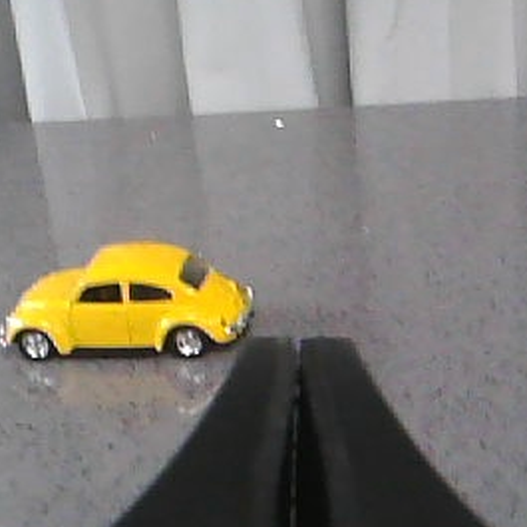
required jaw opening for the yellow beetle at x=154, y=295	4.6 centimetres
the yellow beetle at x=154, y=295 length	10.3 centimetres
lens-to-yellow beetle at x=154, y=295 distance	41.9 centimetres
